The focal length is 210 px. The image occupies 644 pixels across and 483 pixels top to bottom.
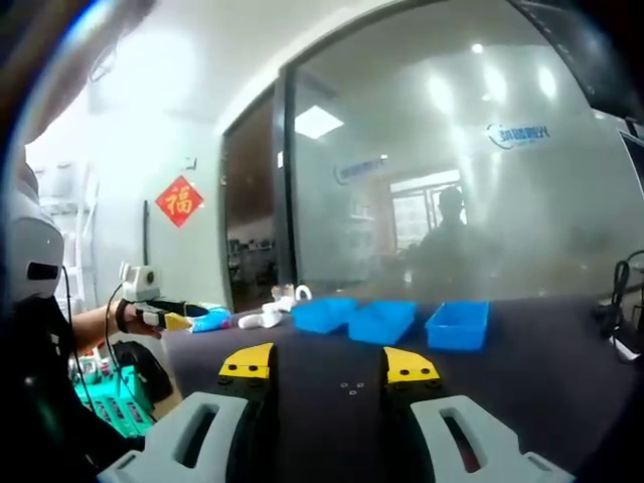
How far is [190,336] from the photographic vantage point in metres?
0.463

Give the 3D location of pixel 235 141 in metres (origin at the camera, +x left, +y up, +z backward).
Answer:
(0.881, 0.965, -1.603)

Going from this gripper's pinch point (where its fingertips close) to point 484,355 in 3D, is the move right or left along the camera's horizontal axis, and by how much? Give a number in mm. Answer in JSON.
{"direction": "right", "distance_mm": 246}

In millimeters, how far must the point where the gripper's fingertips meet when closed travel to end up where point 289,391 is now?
222

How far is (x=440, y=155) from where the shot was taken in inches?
23.72

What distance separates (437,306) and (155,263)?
1844 millimetres

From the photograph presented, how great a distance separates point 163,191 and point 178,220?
0.294 metres

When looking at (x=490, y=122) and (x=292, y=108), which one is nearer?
(x=490, y=122)

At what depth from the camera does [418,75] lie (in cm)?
59.2

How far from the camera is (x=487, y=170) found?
507 mm

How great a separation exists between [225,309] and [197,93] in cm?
191.0

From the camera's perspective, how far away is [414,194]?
67.8 cm

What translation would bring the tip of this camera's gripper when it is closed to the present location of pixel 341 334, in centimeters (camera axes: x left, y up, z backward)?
(-0.8, -15.4, -36.2)

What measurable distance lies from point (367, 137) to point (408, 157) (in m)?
0.201

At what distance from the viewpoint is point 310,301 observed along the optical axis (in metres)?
0.905

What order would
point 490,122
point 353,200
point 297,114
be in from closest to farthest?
point 490,122, point 353,200, point 297,114

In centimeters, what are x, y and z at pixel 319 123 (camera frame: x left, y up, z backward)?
(7.1, 62.0, -92.6)

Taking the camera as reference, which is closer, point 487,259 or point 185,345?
point 185,345

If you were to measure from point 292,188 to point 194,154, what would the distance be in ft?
4.048

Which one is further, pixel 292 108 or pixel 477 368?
pixel 292 108

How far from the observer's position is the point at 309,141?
97.2 cm

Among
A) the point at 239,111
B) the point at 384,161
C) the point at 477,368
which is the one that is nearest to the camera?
the point at 477,368

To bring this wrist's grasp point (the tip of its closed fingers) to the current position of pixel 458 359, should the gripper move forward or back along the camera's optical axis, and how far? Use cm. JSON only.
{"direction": "forward", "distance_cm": 15.3}

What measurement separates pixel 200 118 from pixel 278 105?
3.601 ft

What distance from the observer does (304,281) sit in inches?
41.15

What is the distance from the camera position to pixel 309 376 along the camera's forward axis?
30.8 centimetres

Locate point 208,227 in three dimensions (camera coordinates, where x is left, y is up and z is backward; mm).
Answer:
(1058, 174, -1582)
